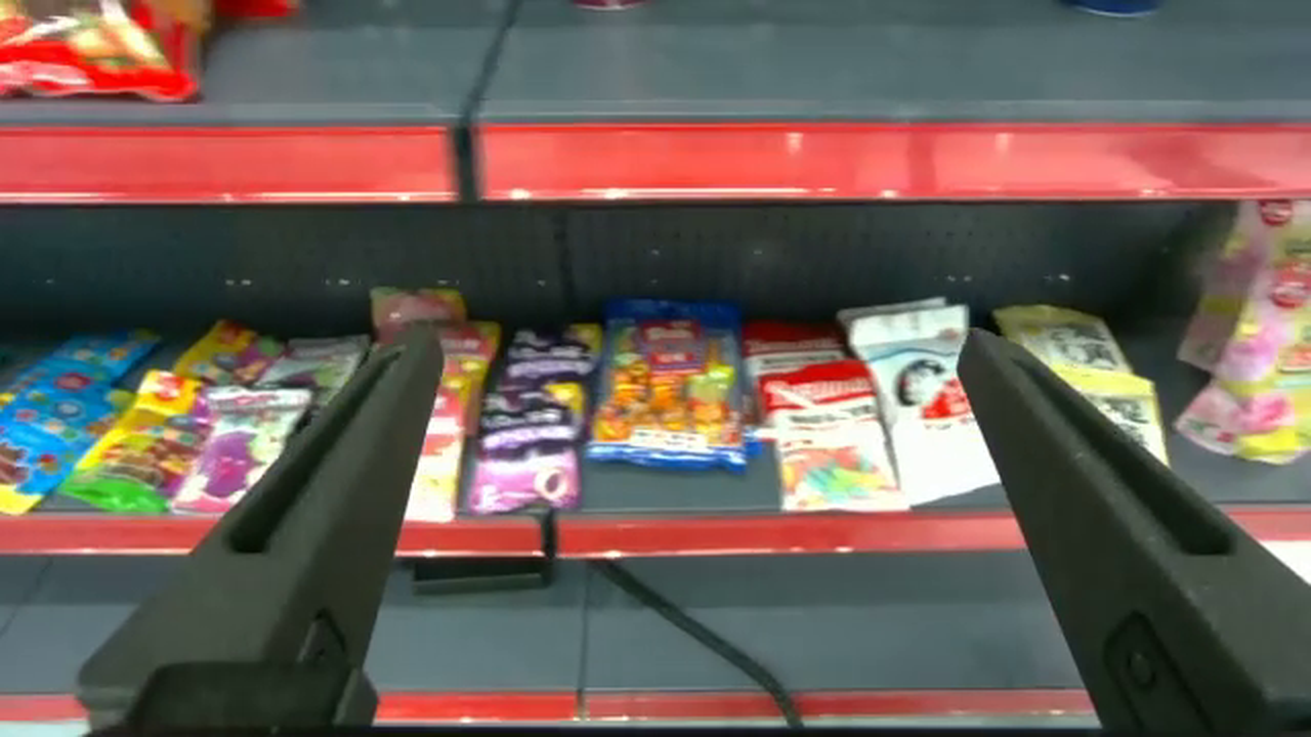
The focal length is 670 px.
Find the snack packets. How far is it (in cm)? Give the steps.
Pixel: (656, 389)
Opposite edges: (601, 380), (740, 388)
Apparent size = √((740 − 601)² + (388 − 380)²) = 139 px
Physical size ≈ 15.2 cm
Depth = focal length × physical size / apparent size = 670 × 15.2 / 139 = 73.3 cm
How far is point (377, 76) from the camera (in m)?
0.400
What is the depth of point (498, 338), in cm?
81.5
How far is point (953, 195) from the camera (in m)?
0.381
